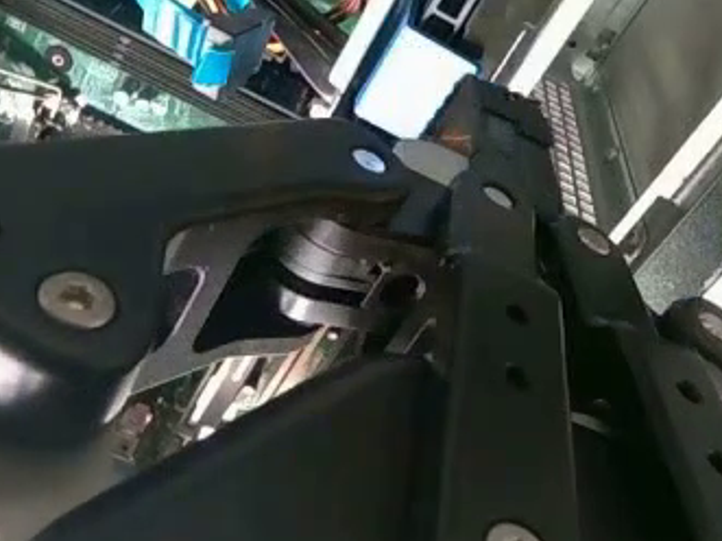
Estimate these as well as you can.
From the camera, how far is the point at <212, 280>? Answer: 3.9in.
Distance between the point at <402, 214> and the point at <212, 280> please Answer: 1.0in.
What is the depth separation between the point at <557, 230> and the point at <153, 450>, the farther of the two? Answer: 13.0in.
The point at <402, 214> or the point at <389, 125>: which one is farther away from the camera? Answer: The point at <389, 125>.
Depth reading at the point at <313, 467>? Answer: 2.9in.
